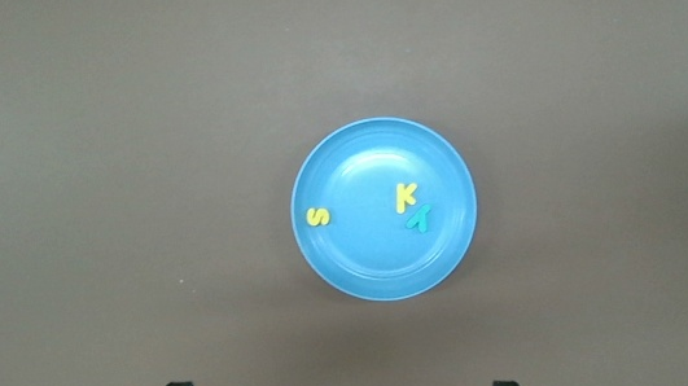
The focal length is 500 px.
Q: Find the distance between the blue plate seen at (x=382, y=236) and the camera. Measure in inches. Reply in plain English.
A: Relative to the camera, the blue plate seen at (x=382, y=236) sits at a depth of 21.9 in.
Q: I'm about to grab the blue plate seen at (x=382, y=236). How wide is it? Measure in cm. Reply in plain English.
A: Side to side, the width of the blue plate seen at (x=382, y=236) is about 19.7 cm.
